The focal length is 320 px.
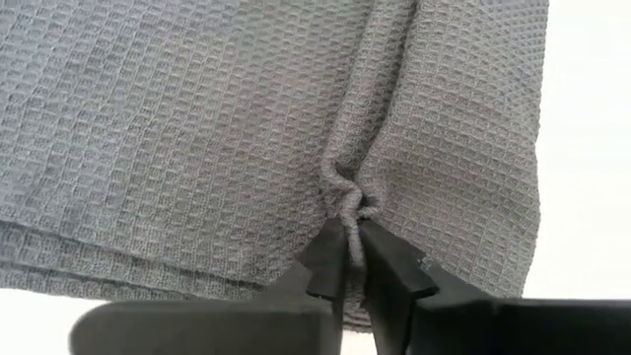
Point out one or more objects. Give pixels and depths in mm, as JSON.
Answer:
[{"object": "towel", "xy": [347, 197], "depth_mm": 105}]

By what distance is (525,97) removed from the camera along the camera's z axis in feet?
0.37

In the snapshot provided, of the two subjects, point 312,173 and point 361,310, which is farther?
point 312,173

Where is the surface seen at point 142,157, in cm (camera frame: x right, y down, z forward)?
(-5.6, -0.8, 10.2)

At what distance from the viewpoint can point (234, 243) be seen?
107 millimetres

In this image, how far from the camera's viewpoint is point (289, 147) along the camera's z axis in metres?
0.11

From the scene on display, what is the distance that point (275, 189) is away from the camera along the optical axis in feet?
0.37

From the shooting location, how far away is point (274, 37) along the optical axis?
0.12 m

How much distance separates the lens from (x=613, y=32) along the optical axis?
193mm

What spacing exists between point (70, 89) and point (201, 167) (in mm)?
47

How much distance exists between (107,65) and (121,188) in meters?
0.04

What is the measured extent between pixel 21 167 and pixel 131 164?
0.03 m

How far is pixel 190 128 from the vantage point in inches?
4.21

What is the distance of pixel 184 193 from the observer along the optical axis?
10.4cm

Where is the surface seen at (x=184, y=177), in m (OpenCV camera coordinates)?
(-0.044, -0.001, 0.104)
